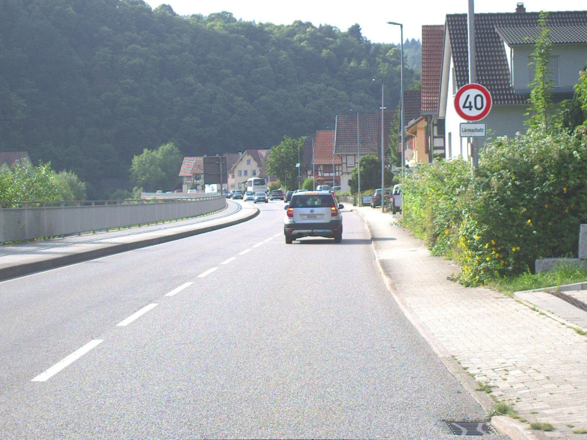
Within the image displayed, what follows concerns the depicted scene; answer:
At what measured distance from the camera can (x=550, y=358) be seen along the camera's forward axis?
11.1 meters

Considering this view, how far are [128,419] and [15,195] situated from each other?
28.4 metres

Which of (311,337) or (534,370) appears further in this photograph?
(311,337)

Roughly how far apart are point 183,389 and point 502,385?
252cm

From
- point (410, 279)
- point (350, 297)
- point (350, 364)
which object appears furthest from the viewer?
point (410, 279)

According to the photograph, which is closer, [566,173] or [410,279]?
[566,173]

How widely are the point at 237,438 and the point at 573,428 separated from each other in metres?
2.10

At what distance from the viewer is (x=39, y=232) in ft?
122

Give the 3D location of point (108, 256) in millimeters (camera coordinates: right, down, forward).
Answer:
(-4594, 900, 31216)

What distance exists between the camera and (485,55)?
5451 cm

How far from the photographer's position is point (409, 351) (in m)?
12.4

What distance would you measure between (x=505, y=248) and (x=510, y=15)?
1539 inches

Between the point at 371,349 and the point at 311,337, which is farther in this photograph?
the point at 311,337

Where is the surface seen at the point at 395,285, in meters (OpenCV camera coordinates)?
(1.66, 1.06, 20.44)

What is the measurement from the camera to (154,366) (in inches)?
443

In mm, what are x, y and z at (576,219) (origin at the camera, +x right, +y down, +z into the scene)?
(4267, -1, 18987)

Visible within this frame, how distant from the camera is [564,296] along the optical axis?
1681cm

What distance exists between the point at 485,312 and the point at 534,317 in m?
1.02

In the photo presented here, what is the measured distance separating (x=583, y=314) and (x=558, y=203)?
15.8 feet

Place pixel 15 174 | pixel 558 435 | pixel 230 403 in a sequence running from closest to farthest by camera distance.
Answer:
pixel 558 435, pixel 230 403, pixel 15 174

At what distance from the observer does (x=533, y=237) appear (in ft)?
61.8

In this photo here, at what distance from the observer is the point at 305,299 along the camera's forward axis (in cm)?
1850

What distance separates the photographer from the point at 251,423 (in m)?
8.54
